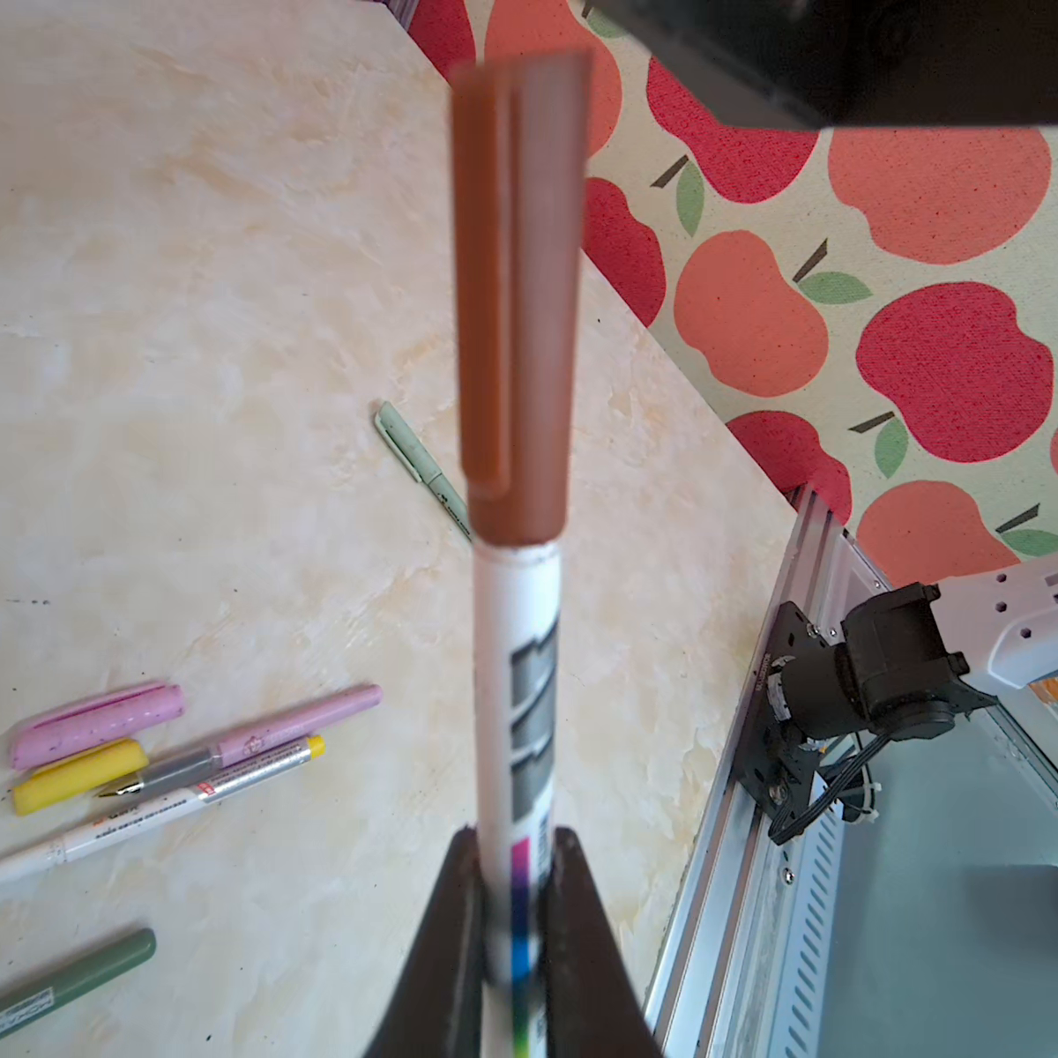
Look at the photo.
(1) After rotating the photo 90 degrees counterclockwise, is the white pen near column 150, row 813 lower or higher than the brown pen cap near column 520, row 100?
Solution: Lower
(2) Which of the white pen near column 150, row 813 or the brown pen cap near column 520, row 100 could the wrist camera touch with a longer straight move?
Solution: The white pen
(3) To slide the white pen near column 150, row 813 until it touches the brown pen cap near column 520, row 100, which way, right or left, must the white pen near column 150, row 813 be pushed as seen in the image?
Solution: Right
